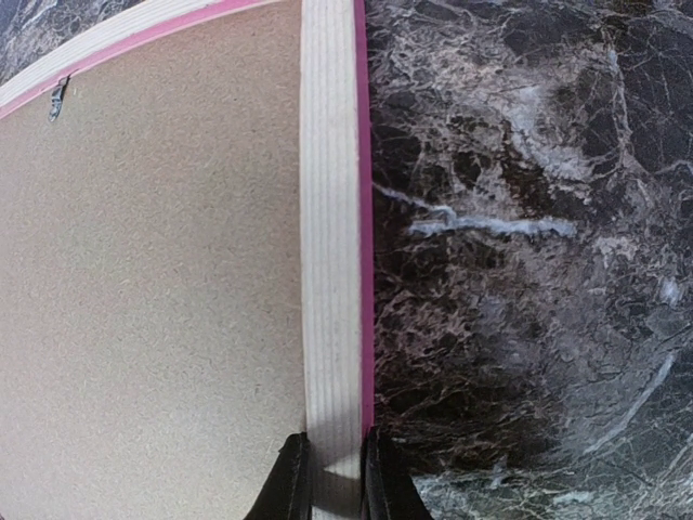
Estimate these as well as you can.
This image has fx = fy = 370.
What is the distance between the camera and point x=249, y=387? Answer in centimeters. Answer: About 10.7 cm from the camera.
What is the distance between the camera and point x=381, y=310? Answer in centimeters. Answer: About 10.1 cm from the camera.
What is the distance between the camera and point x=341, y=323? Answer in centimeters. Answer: About 9.0 cm from the camera.
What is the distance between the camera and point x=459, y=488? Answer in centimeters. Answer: About 9.7 cm from the camera.
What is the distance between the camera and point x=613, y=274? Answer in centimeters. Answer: About 8.5 cm from the camera.
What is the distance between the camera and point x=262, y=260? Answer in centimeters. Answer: About 10.4 cm from the camera.
